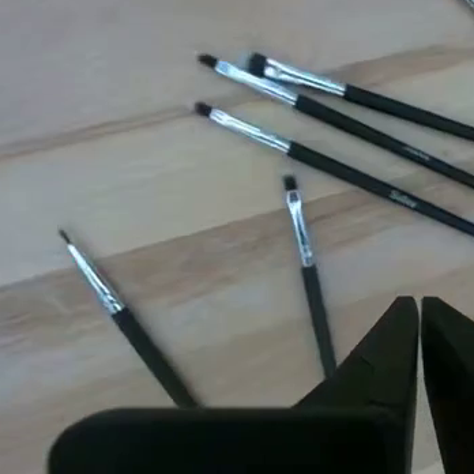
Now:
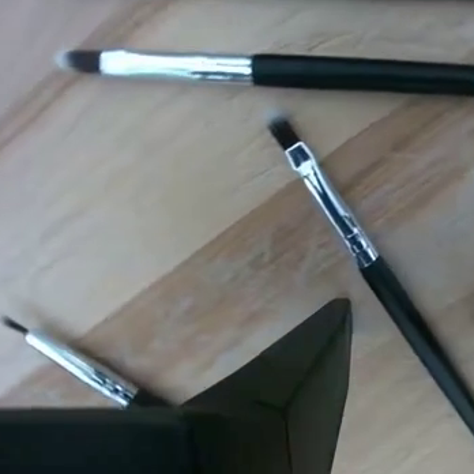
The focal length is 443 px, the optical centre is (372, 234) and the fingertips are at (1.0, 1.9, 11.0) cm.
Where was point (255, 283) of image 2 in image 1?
[234, 259]
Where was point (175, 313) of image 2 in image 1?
[175, 262]
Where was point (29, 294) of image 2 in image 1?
[79, 222]
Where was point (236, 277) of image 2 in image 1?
[224, 252]
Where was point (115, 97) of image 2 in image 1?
[208, 131]
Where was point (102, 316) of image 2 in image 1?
[124, 249]
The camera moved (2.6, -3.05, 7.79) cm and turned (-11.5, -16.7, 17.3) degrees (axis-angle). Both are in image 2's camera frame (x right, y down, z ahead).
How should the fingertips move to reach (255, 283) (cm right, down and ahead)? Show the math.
In image 1: (234, 259)
Lens distortion: small
With the camera's turn undone = (234, 259) rotated by (11.5, 16.7, -17.3) degrees = (366, 191)
Shift in x = 366 - 255 = 111 px
Pixels from centre = 366 - 372 = -6 px
Depth = (focal length * move right - pixels from centre * move ahead) / shift = (443 * 2.6 - (-6) * 7.79) / 111 = (1151.8 - (-46.74)) / 111 = 1198.54 / 111 = 10.8 cm
Right of the camera = (x - centre x) * depth / focal length = (255 - 372) * 10.8 / 443 = -2.9 cm
Down from the camera = (y - centre y) * depth / focal length = (283 - 234) * 10.8 / 443 = 1.2 cm
From the fingertips = (right, down, depth) - fingertips = (-2.9, 1.2, 10.8) - (1.0, 1.9, 11.0) = (-3.9, -0.7, -0.2) cm
Between the fingers? maybe
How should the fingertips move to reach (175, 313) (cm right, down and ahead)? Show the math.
In image 1: (175, 262)
Lens distortion: small
With the camera's turn undone = (175, 262) rotated by (11.5, 16.7, -17.3) degrees = (317, 209)
Shift in x = 317 - 175 = 142 px
Pixels from centre = 317 - 372 = -55 px
Depth = (focal length * move right - pixels from centre * move ahead) / shift = (443 * 2.6 - (-55) * 7.79) / 142 = (1151.8 - (-428.45)) / 142 = 1580.25 / 142 = 11.1 cm
Right of the camera = (x - centre x) * depth / focal length = (175 - 372) * 11.1 / 443 = -4.9 cm
Down from the camera = (y - centre y) * depth / focal length = (313 - 234) * 11.1 / 443 = 2.0 cm
From the fingertips = (right, down, depth) - fingertips = (-4.9, 2.0, 11.1) - (1.0, 1.9, 11.0) = (-5.9, 0.1, 0.1) cm
Between the fingers? no
